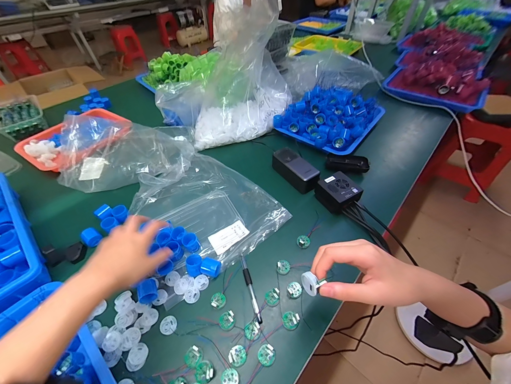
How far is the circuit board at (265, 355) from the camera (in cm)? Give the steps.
Edges: (266, 343), (266, 366)
Actual span ~ 3.4 cm
Span in the image = 366 - 343 = 23 px
Focal length ~ 220 px
Distance = focal length * actual span / span in the image = 220 * 3.4 / 23 = 32.5 cm
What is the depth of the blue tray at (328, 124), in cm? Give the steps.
Edges: (273, 126), (384, 110)
Actual span ~ 35.4 cm
Span in the image = sqrt((384 - 273)**2 + (126 - 110)**2) = 112 px
Distance = focal length * actual span / span in the image = 220 * 35.4 / 112 = 69.5 cm
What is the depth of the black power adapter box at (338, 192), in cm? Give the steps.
Edges: (320, 180), (347, 206)
Actual span ~ 8.8 cm
Span in the image = sqrt((347 - 320)**2 + (206 - 180)**2) = 37 px
Distance = focal length * actual span / span in the image = 220 * 8.8 / 37 = 52.3 cm
